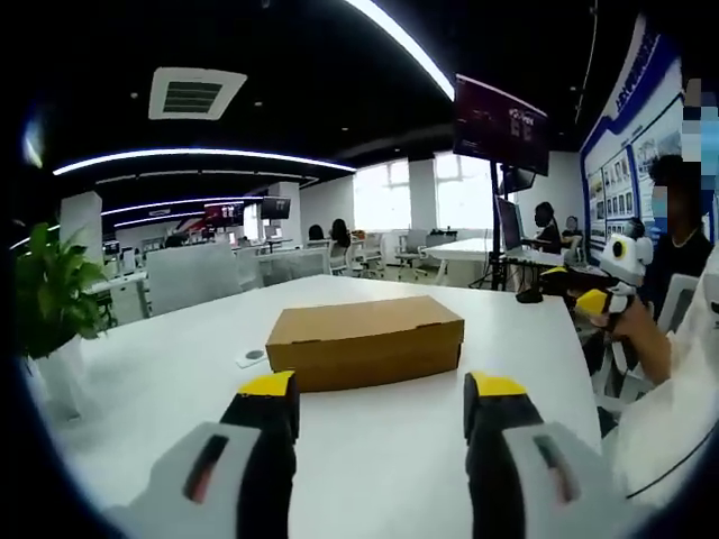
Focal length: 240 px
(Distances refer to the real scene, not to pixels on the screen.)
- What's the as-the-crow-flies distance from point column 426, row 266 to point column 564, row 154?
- 3.90 meters
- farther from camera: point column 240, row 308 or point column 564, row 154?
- Point column 564, row 154
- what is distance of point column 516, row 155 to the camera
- 0.83 meters
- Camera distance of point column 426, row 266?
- 4.93 meters
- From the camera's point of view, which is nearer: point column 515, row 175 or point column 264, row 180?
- Point column 515, row 175
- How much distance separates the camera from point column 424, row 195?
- 5.03 meters
